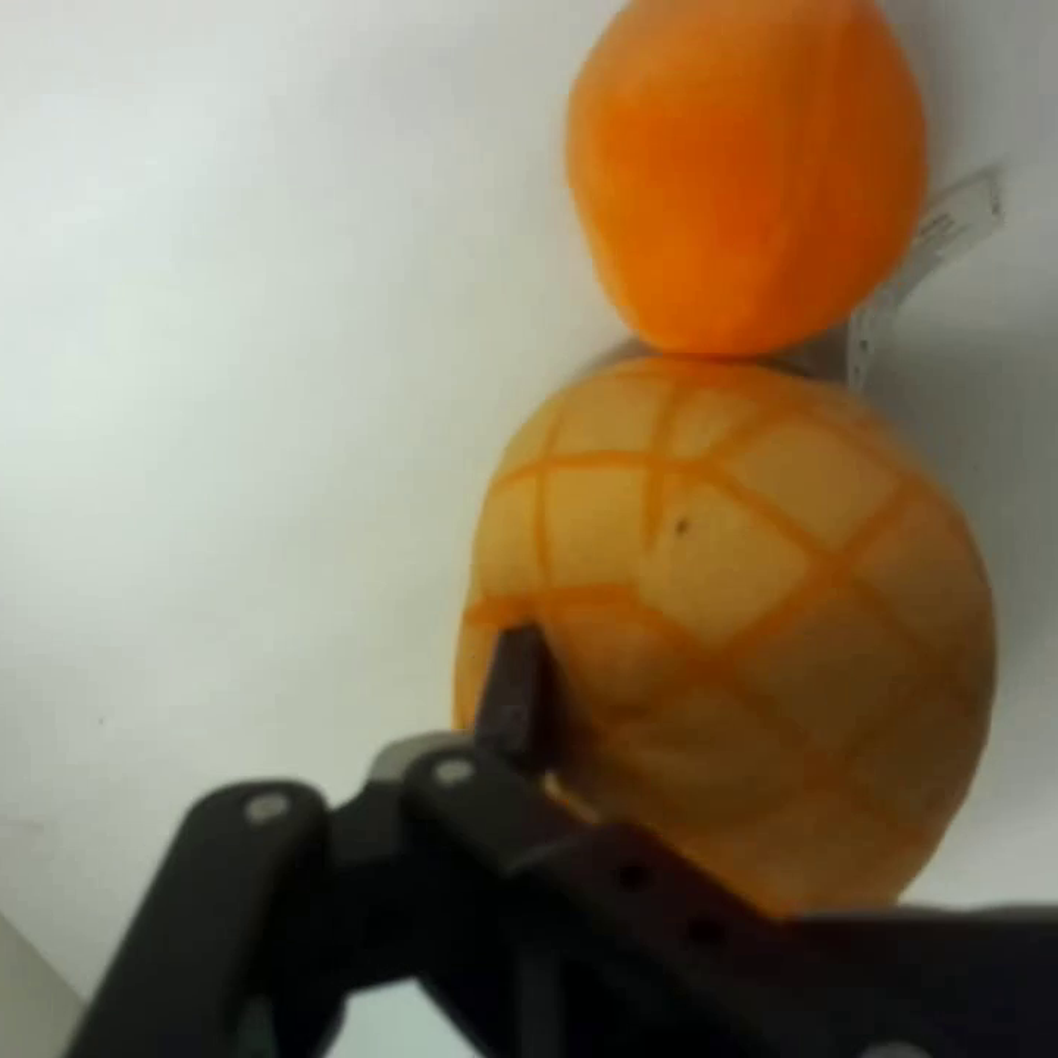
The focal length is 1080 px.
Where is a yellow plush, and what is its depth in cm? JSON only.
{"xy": [723, 541], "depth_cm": 14.7}
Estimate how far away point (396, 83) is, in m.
0.171
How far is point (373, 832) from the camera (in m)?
0.114
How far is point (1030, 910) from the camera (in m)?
0.099
